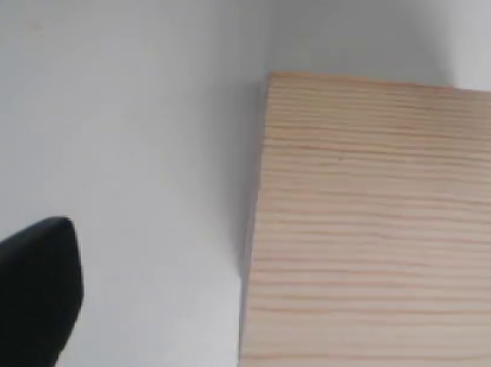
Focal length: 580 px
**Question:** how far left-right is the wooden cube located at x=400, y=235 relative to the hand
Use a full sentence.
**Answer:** The lateral offset of the wooden cube located at x=400, y=235 from the gripper fingertips is 0.9 inches to the right.

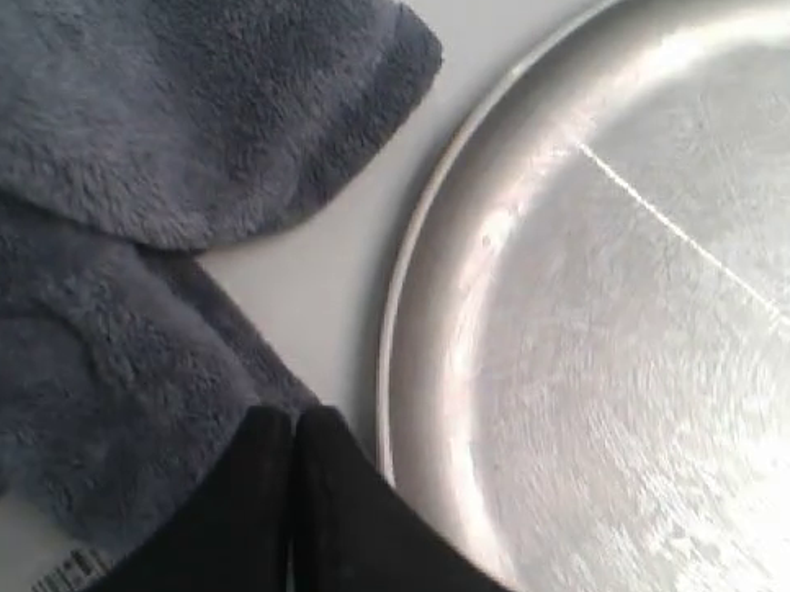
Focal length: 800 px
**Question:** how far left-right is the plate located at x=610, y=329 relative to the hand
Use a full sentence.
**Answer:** The lateral offset of the plate located at x=610, y=329 from the gripper fingertips is 3.5 inches to the right.

